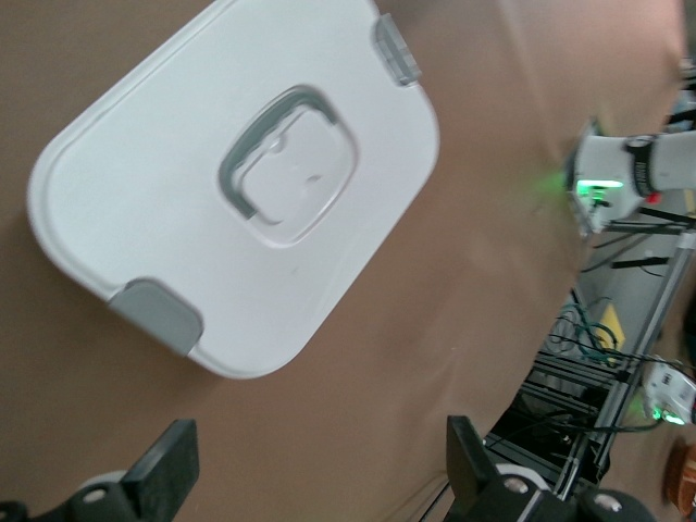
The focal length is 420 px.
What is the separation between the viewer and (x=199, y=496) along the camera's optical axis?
492 millimetres

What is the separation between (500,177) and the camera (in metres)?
0.776

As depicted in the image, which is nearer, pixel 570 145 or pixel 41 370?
pixel 41 370

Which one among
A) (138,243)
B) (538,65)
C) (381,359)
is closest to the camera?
(138,243)

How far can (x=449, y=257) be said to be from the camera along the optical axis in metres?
0.713

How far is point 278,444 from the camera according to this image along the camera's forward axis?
55.0cm

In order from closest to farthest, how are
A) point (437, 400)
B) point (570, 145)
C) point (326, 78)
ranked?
point (326, 78) < point (437, 400) < point (570, 145)

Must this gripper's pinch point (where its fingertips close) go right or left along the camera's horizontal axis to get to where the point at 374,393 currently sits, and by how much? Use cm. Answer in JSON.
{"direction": "right", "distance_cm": 4.6}

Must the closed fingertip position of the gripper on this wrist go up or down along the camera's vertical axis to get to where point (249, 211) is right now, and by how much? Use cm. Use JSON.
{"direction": "up", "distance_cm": 10.5}

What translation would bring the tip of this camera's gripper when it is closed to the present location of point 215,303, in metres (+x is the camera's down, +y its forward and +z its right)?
(-0.033, 0.158, -0.093)

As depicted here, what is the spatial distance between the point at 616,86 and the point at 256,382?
42.72 inches

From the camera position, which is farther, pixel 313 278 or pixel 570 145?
pixel 570 145

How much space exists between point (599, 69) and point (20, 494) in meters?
1.242

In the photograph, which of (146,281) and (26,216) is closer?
(146,281)

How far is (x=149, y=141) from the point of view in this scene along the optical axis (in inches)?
11.07

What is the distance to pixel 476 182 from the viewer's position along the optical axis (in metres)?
0.735

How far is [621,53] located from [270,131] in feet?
3.537

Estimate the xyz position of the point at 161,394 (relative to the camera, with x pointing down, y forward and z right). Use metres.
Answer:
(0.139, 0.453, -0.206)

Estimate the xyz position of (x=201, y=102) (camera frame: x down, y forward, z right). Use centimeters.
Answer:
(-11.6, 29.8, -10.7)

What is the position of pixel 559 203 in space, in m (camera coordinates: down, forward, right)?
(-0.135, 0.916, 0.454)

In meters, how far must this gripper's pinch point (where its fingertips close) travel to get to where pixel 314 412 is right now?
0.440

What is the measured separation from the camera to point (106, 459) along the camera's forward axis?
427 mm

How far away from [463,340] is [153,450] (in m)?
0.691

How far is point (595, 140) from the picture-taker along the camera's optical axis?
953mm

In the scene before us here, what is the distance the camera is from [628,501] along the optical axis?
9.3cm

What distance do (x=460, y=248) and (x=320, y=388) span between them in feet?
1.112

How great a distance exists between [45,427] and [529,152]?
0.855 metres
